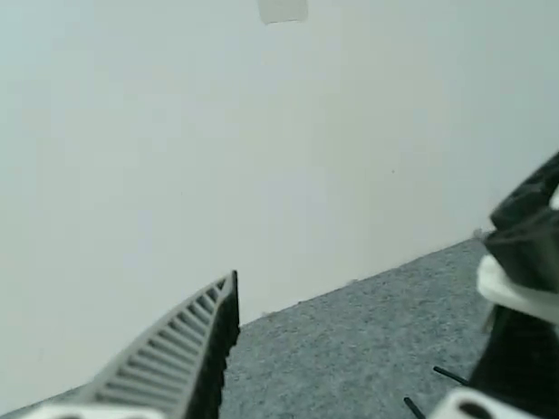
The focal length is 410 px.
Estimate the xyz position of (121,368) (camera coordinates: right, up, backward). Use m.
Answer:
(-0.034, -0.035, -0.090)

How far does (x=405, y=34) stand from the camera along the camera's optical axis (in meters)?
0.46

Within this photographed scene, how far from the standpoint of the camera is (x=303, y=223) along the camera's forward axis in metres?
0.50

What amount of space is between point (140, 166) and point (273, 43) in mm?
191

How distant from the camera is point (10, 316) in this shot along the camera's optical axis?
43.7 cm

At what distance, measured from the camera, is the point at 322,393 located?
0.34 meters

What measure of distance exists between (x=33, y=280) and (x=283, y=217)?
277 mm

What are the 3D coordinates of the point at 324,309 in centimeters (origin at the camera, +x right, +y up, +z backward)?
(5.1, -11.3, -46.0)

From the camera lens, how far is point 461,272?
45.4 centimetres

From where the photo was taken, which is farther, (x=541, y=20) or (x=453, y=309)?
(x=541, y=20)

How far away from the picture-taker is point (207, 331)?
3.88 inches

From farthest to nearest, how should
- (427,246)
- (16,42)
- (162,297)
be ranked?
(427,246) → (162,297) → (16,42)

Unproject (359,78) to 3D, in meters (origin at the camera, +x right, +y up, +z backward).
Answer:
(0.089, 0.147, -0.459)

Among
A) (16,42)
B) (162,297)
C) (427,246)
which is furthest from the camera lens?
(427,246)

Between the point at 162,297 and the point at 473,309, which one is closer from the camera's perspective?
the point at 473,309

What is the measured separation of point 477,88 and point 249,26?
0.913 feet

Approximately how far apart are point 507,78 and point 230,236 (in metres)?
0.38

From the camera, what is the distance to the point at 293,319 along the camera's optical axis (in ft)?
1.51

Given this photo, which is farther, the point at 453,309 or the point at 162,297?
the point at 162,297

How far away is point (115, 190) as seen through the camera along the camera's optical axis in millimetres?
438

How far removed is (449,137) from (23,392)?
22.81 inches

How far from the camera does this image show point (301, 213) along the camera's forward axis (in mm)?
492

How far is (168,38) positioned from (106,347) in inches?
13.73
